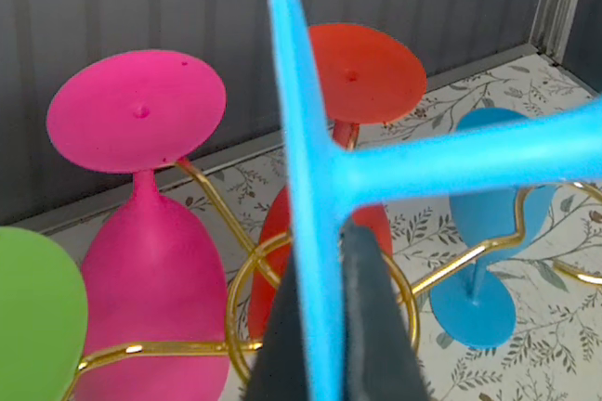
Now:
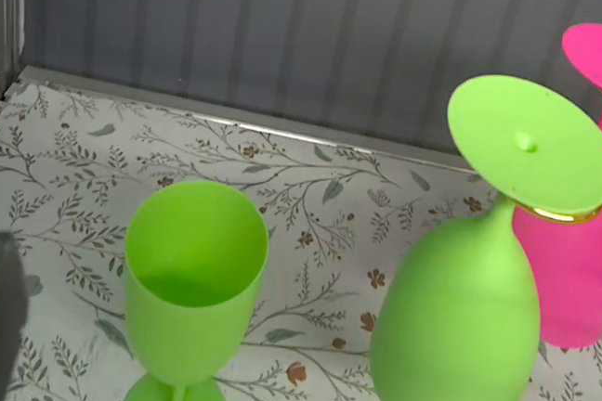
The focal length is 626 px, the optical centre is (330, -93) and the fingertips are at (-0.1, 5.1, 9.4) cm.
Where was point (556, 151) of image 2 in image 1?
out of view
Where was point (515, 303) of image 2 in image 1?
out of view
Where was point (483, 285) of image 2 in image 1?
out of view
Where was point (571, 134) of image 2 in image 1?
[19, 304]
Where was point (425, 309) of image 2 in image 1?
out of view
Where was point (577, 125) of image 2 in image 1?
[32, 282]
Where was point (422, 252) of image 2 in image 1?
out of view
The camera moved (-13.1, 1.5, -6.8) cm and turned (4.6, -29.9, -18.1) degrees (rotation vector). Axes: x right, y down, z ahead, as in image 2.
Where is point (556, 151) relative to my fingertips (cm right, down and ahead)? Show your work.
In image 1: out of view, so can't triangulate
Depth ≈ 27.9 cm
Right of the camera ≈ 10.1 cm
Down from the camera ≈ 10.2 cm
Offset = (right, down, depth) − fingertips = (10.1, 10.2, 27.9) − (-0.1, 5.1, 9.4) = (10.2, 5.1, 18.5) cm
Between the fingers? no
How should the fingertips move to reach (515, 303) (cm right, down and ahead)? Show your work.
In image 1: out of view, so can't triangulate
Depth ≈ 29.4 cm
Right of the camera ≈ 8.7 cm
Down from the camera ≈ 17.4 cm
Offset = (right, down, depth) − fingertips = (8.7, 17.4, 29.4) − (-0.1, 5.1, 9.4) = (8.8, 12.3, 20.0) cm
Between the fingers? no
